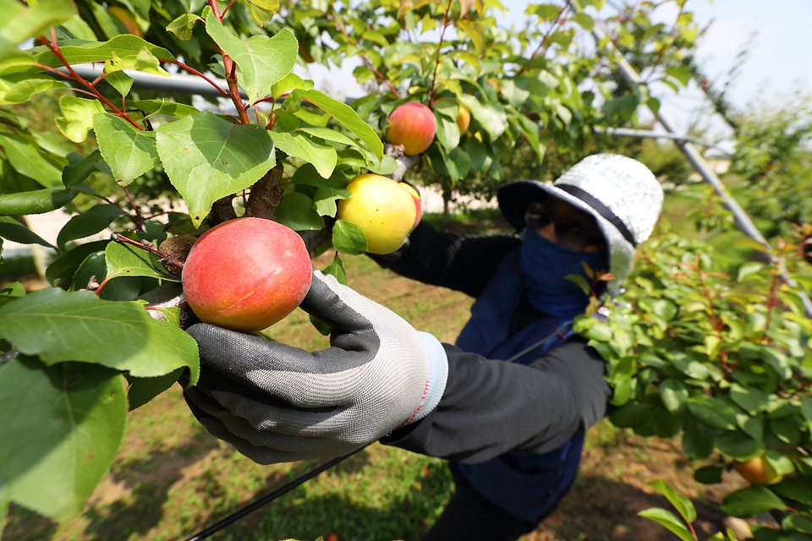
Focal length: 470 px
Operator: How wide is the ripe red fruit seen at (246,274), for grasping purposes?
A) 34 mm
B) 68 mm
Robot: B)
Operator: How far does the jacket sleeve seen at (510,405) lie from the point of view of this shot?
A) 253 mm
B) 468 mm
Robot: B)
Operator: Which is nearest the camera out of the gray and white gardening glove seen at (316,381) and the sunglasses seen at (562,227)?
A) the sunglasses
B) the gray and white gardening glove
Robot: B)
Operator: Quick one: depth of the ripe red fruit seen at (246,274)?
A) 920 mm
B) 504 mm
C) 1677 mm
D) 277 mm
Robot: D)
